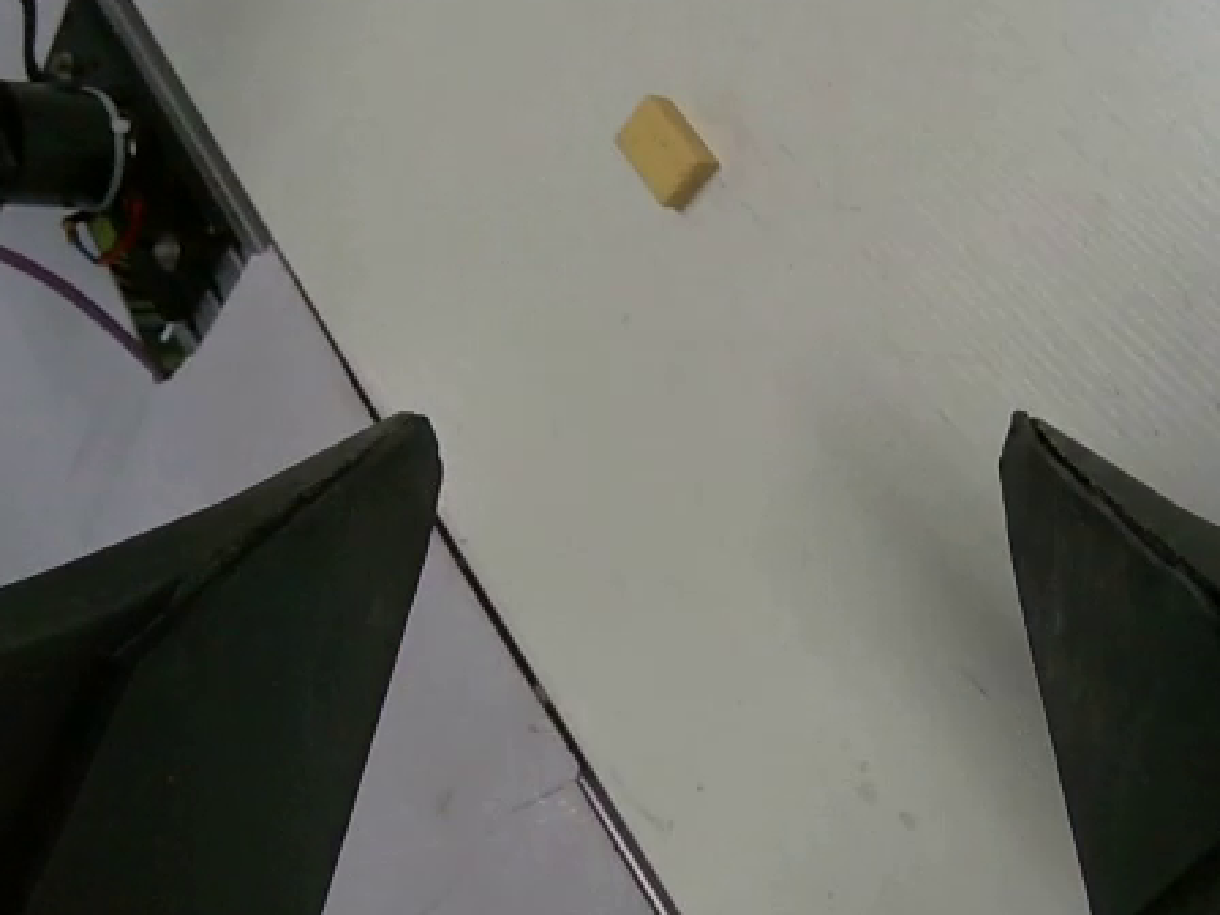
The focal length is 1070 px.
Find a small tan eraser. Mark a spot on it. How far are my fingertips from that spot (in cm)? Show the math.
Where the fingertips would meet: pixel (718, 443), depth ~ 14.9 cm
Small tan eraser: pixel (663, 145), depth ~ 35.8 cm
Ahead = object depth - fingertip depth = 35.8 - 14.9 = 20.9 cm
Right of the fingertips ~ -2.7 cm
Down from the fingertips ~ -7.6 cm
Distance = sqrt(ahead**2 + right**2 + down**2) = sqrt(20.9**2 + (-2.7)**2 + (-7.6)**2) = 22.4 cm
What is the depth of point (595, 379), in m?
0.394
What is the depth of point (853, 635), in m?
0.337
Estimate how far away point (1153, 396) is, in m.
0.284
